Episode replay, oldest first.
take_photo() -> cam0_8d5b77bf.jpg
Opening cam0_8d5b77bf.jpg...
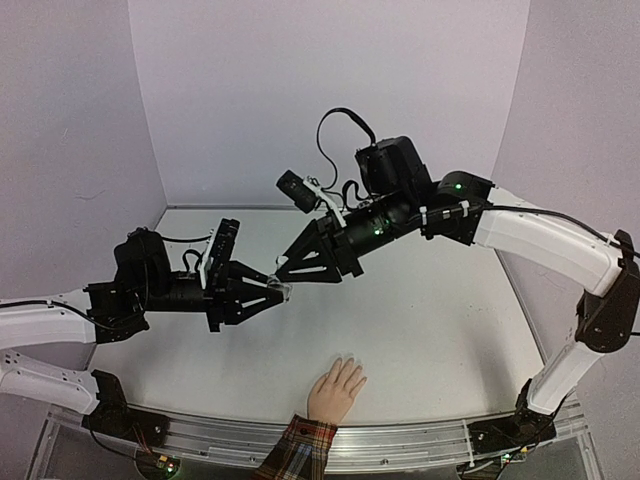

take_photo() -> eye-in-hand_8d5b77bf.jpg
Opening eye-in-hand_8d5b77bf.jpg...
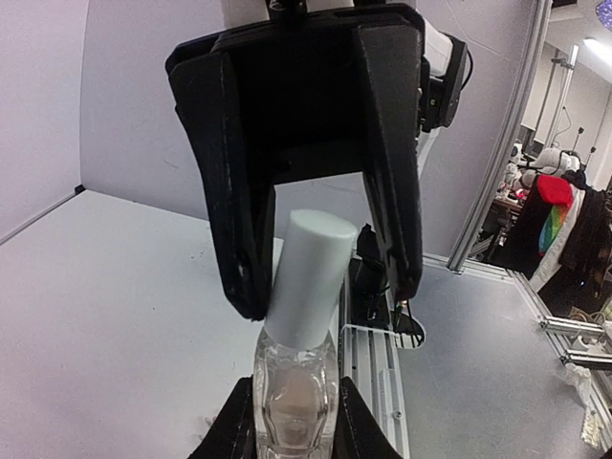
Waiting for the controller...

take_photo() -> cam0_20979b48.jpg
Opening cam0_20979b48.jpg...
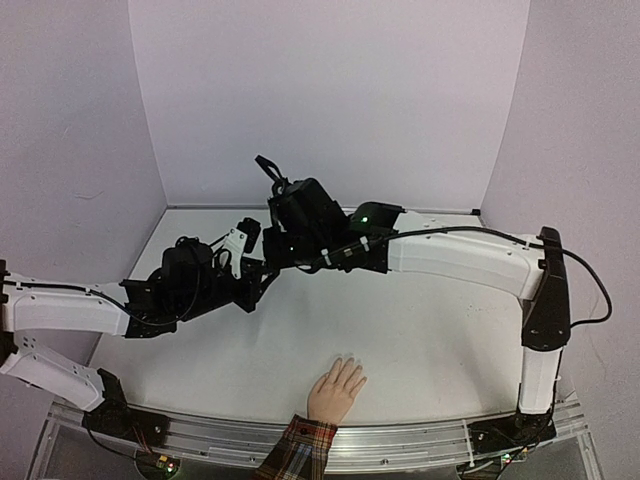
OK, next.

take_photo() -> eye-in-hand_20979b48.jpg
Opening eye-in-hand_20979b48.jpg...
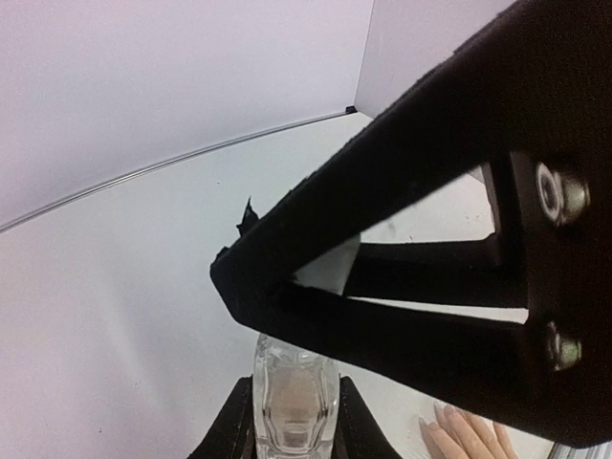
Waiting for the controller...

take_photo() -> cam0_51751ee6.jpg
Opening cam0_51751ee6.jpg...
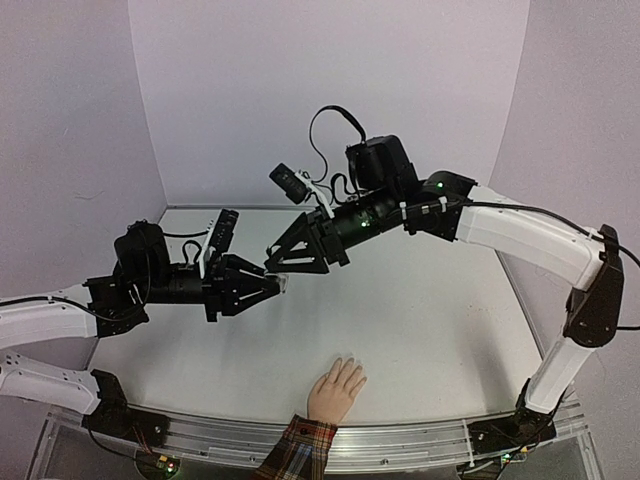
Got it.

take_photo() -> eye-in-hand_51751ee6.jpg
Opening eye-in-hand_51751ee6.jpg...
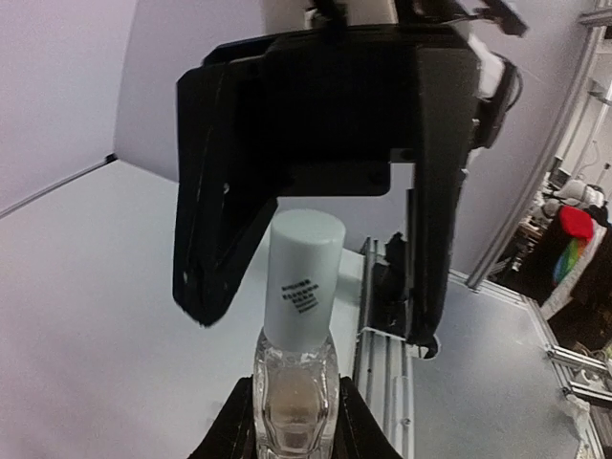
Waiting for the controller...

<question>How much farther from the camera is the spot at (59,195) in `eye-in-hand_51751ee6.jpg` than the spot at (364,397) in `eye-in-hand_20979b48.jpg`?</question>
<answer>29.7 cm</answer>
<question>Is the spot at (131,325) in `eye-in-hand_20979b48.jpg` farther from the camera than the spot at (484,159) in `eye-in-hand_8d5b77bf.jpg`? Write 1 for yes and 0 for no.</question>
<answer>0</answer>
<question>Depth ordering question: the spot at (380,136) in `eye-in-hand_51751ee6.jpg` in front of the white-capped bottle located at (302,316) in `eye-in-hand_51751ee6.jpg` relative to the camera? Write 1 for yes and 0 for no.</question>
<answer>0</answer>
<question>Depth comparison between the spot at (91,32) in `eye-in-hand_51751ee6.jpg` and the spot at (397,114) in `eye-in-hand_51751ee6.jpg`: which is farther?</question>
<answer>the spot at (91,32) in `eye-in-hand_51751ee6.jpg`</answer>
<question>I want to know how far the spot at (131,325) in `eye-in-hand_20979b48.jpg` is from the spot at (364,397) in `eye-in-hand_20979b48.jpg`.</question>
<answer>about 25.7 cm</answer>
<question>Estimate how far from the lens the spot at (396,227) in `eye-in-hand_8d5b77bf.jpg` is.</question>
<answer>about 7.6 cm</answer>
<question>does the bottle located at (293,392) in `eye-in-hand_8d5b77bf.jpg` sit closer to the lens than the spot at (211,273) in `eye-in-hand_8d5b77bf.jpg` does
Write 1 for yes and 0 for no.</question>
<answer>1</answer>
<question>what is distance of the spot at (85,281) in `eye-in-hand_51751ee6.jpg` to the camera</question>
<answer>about 43.2 cm</answer>
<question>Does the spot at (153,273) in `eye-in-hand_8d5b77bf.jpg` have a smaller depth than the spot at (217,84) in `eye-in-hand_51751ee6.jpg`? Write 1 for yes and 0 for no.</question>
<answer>0</answer>
